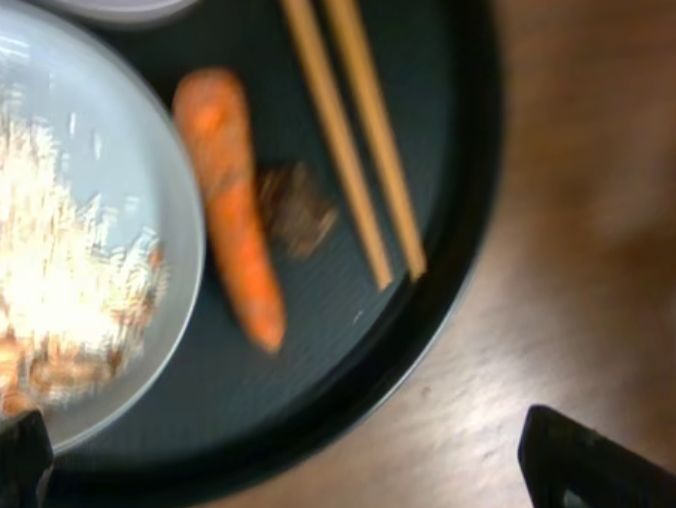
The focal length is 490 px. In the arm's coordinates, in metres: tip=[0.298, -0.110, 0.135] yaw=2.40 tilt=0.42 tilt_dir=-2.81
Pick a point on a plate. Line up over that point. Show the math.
Plate: pixel (76, 82)
Going straight down, the gripper lands at: (225, 304)
Offset right in the picture ≈ -0.065 m
Offset up in the picture ≈ 0.099 m
Picture right, in the arm's axes = (cos(yaw), sin(yaw)) = (cos(2.40), sin(2.40)) = (-0.737, 0.675)
Picture up, in the arm's axes = (-sin(yaw), cos(yaw)) = (-0.675, -0.737)
Move = offset right × picture right + offset up × picture up = -0.065 × (-0.737, 0.675) + 0.099 × (-0.675, -0.737) = (-0.019, -0.117) m
Goal = tip + move = (0.298, -0.110) + (-0.019, -0.117) = (0.279, -0.227) m
Length of the move = √((-0.019)² + (-0.117)²) = 0.119 m
Already lined up (within 0.02 m)? 0.119 ≥ 0.02, so no
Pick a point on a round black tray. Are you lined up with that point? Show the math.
Round black tray: pixel (239, 411)
Going straight down, the gripper lands at: (225, 304)
Offset right in the picture ≈ 0.007 m
Offset up in the picture ≈ -0.056 m
Picture right, in the arm's axes = (cos(yaw), sin(yaw)) = (cos(2.40), sin(2.40)) = (-0.737, 0.675)
Picture up, in the arm's axes = (-sin(yaw), cos(yaw)) = (-0.675, -0.737)
Move = offset right × picture right + offset up × picture up = 0.007 × (-0.737, 0.675) + (-0.056) × (-0.675, -0.737) = (0.033, 0.046) m
Goal = tip + move = (0.298, -0.110) + (0.033, 0.046) = (0.331, -0.064) m
Length of the move = √(0.033² + 0.046²) = 0.057 m
Lined up (within 0.02 m)? 0.057 ≥ 0.02, so no
